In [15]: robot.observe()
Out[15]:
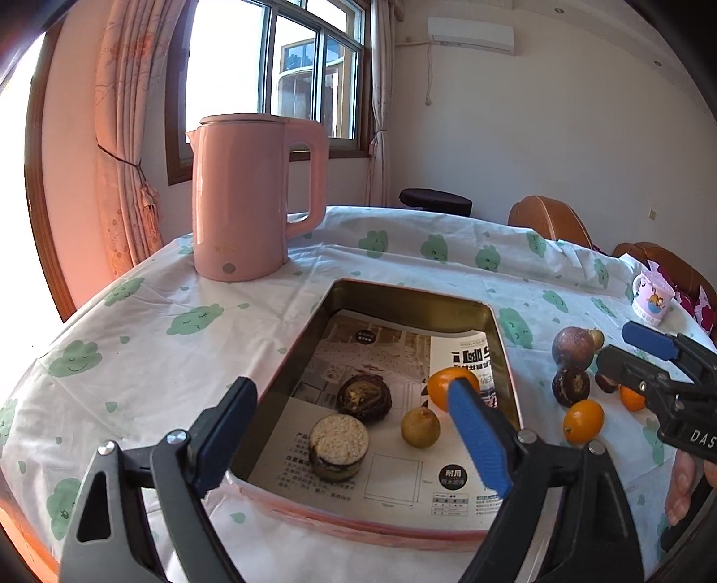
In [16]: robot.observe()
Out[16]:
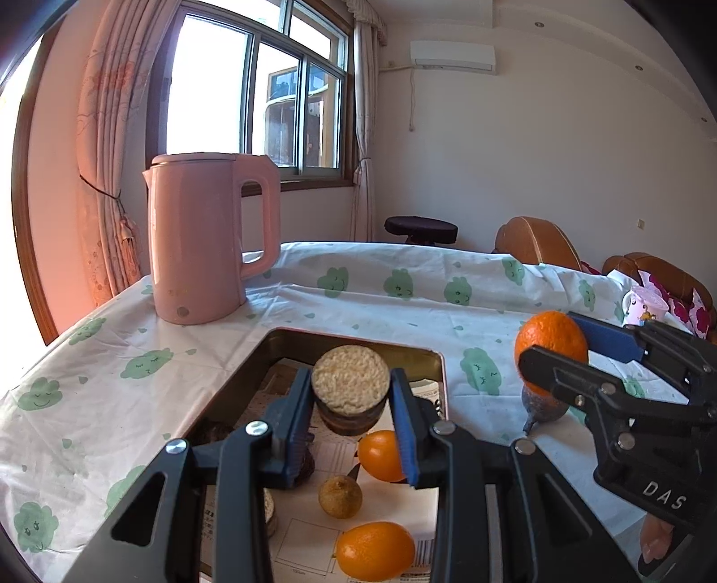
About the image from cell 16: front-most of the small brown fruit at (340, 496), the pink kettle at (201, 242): The small brown fruit.
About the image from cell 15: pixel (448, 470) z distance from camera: 144 mm.
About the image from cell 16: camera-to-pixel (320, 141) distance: 1878 mm.
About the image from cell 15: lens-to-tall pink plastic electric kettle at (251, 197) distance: 301 mm.
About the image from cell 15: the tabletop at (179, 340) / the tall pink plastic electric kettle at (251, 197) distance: 187 mm.
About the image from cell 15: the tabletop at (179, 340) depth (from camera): 233 mm.
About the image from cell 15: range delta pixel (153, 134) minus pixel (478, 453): 537 mm.
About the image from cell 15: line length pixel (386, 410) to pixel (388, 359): 66 mm.
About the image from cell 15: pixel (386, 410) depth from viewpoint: 172 mm.
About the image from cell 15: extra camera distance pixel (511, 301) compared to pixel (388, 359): 93 mm.
